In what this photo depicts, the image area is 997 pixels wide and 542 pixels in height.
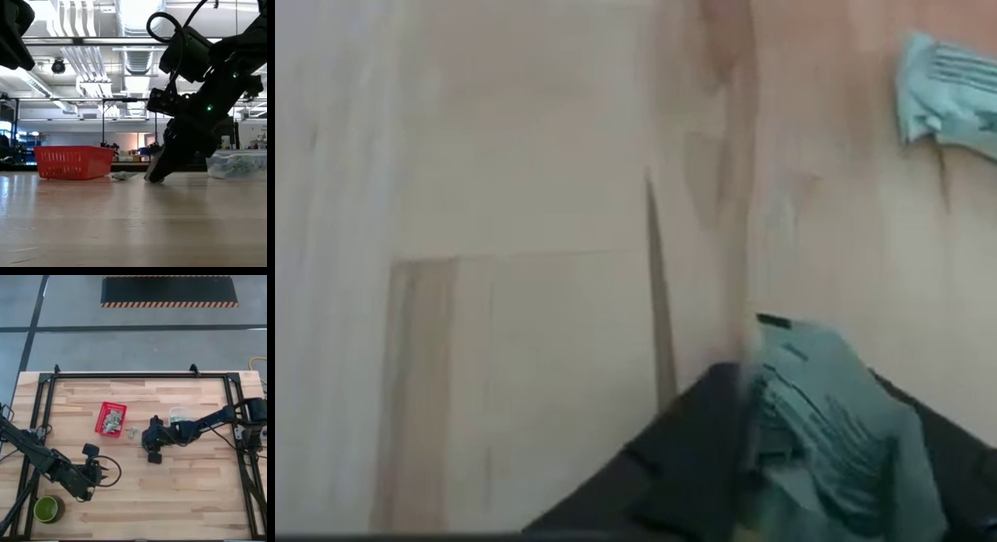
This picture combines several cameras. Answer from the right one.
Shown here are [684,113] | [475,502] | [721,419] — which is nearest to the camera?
[721,419]

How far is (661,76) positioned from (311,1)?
0.07 meters

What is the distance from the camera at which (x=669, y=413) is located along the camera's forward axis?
87 millimetres

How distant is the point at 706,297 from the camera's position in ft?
0.38

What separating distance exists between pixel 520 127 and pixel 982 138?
0.275 feet

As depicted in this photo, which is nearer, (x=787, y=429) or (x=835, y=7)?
(x=787, y=429)

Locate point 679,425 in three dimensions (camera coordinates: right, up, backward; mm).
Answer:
(6, -19, -82)

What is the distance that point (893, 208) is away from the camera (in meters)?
0.12

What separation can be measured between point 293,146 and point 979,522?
12.4 centimetres

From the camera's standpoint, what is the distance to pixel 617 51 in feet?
0.43

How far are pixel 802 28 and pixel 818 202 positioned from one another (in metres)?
0.04

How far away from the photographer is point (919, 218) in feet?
0.39

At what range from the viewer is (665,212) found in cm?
12.1

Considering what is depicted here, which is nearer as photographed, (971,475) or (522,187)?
(971,475)

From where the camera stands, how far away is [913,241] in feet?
0.38

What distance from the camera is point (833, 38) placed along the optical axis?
5.18 inches

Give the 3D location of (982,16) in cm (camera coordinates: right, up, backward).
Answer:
(7.2, 5.4, -13.2)

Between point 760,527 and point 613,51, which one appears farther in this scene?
point 613,51

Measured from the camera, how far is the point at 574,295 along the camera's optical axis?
0.12m

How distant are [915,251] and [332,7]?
0.12m

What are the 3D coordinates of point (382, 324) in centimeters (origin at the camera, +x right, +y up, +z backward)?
(-4.1, -0.9, -11.7)

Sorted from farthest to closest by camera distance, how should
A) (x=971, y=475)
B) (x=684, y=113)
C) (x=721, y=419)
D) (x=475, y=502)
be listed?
(x=684, y=113) > (x=475, y=502) > (x=721, y=419) > (x=971, y=475)

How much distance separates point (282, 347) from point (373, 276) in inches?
0.68
